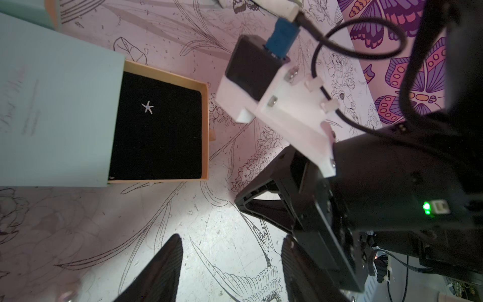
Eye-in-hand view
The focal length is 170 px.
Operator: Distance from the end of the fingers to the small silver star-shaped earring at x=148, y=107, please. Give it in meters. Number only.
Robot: 0.121
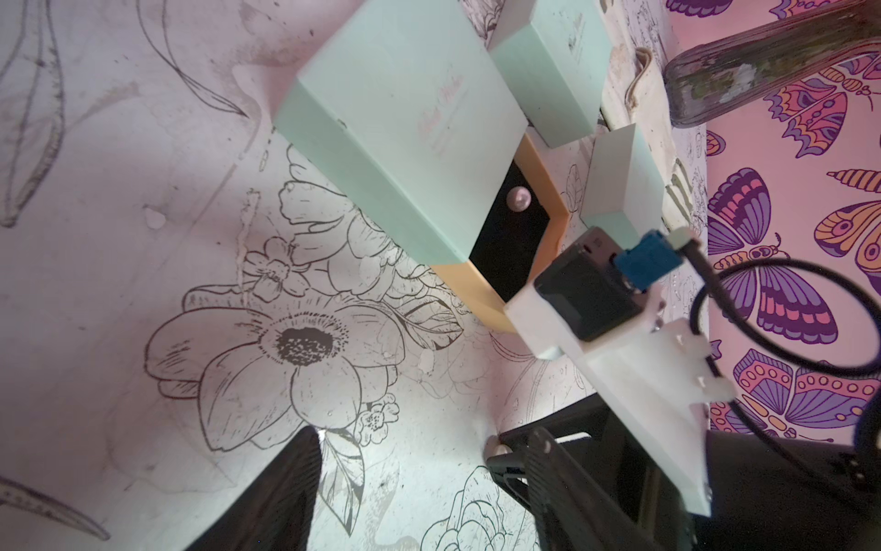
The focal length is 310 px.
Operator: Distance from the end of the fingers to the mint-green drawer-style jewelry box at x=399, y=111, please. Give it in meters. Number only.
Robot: 0.112
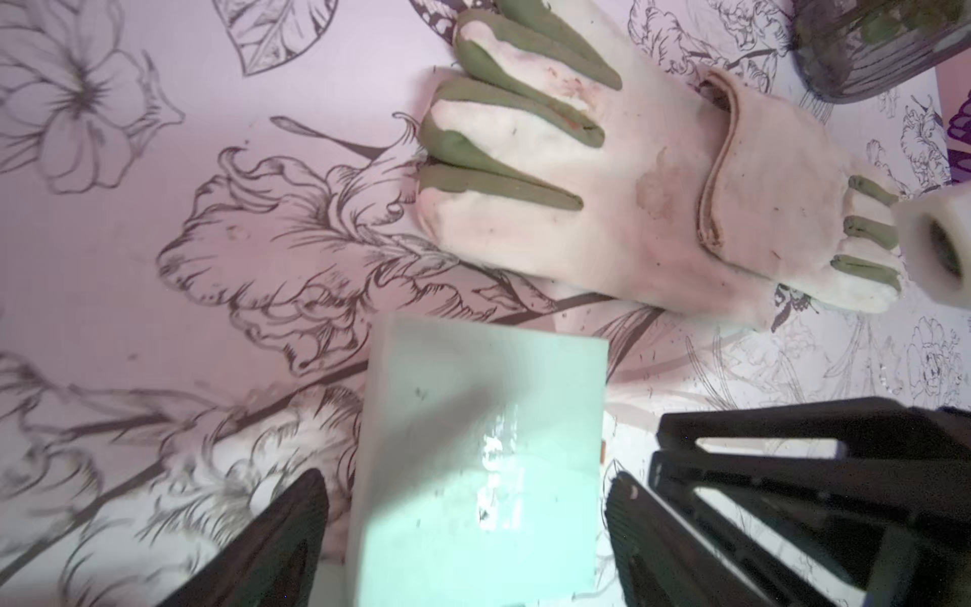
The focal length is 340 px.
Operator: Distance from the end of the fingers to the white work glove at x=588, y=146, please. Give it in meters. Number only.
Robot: 0.156
